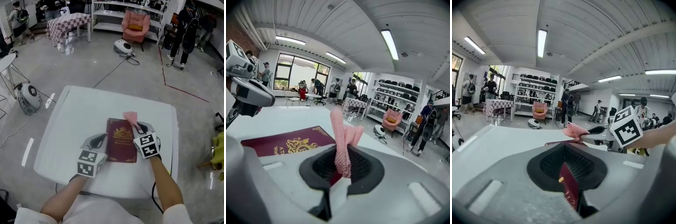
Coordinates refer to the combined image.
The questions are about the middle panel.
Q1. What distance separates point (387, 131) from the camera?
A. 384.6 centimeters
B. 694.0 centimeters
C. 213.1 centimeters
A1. C. 213.1 centimeters

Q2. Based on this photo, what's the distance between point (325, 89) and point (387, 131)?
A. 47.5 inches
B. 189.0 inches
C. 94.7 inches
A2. B. 189.0 inches

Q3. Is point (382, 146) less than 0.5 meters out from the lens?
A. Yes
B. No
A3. A. Yes

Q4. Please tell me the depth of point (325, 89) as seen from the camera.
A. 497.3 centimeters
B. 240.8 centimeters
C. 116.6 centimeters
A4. A. 497.3 centimeters

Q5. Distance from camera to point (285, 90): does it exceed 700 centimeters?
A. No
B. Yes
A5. A. No

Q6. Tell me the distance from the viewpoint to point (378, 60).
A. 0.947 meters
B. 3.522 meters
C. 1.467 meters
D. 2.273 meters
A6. D. 2.273 meters

